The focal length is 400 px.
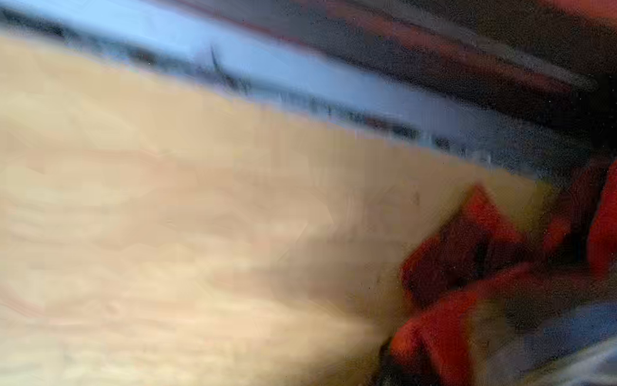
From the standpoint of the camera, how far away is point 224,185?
0.17 metres

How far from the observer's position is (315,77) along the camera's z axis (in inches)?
7.54

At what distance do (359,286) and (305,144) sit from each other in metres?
0.06

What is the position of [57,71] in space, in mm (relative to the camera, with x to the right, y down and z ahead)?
(-87, -41, 155)

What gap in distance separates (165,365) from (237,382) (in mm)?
26

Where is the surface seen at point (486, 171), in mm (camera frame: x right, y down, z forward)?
(98, -11, 202)

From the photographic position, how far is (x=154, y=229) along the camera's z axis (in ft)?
0.51

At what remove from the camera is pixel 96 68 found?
158 mm

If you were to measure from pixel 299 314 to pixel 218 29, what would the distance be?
0.12m

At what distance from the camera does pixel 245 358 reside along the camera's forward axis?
0.16 metres

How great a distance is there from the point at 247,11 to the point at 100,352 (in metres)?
0.13

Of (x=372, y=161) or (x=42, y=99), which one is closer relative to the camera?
(x=42, y=99)

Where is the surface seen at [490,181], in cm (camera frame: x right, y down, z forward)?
(10.0, -0.6, 20.1)

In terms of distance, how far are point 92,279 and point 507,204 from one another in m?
0.19

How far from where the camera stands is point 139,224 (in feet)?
0.51

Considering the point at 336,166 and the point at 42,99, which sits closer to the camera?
the point at 42,99

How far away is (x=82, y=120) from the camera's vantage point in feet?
0.51

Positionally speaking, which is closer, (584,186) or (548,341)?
(548,341)

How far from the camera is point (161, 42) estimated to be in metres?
0.17

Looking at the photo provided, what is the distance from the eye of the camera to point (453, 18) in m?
0.15

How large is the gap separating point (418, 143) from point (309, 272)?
81 mm

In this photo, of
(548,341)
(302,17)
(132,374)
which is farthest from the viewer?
(302,17)

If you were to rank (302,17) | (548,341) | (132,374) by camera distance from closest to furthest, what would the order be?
1. (548,341)
2. (132,374)
3. (302,17)
